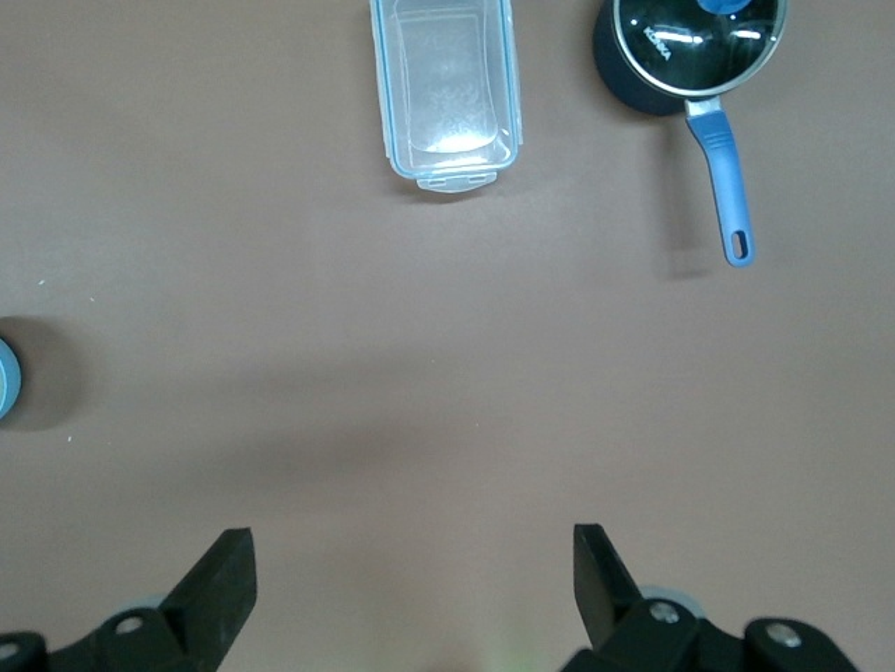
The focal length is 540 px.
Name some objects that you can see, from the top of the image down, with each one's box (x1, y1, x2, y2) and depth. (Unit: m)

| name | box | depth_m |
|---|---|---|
| clear plastic food container | [371, 0, 523, 193] | 0.548 |
| blue saucepan | [593, 0, 787, 267] | 0.525 |
| glass pot lid | [613, 0, 787, 98] | 0.525 |
| light blue round object | [0, 340, 21, 419] | 0.584 |

